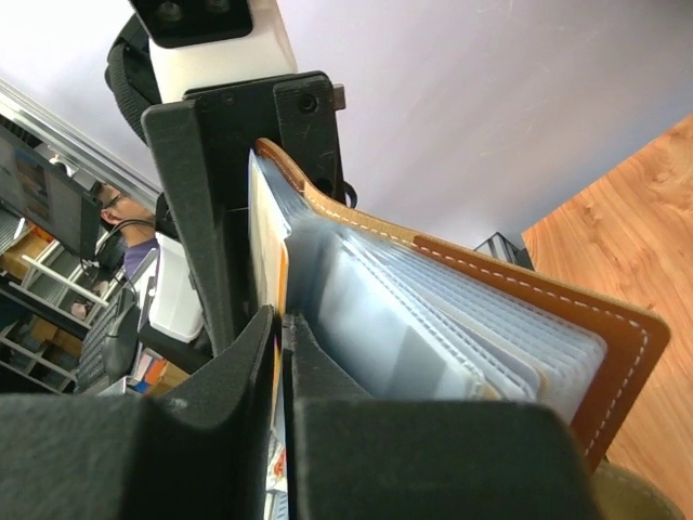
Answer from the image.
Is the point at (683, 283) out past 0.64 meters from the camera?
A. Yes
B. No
B. No

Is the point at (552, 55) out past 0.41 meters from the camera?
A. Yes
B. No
A. Yes

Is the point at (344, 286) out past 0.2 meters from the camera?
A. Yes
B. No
B. No

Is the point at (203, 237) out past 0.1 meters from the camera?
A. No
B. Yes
B. Yes

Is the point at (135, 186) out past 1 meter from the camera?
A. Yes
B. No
B. No

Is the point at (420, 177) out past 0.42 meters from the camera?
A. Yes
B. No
A. Yes

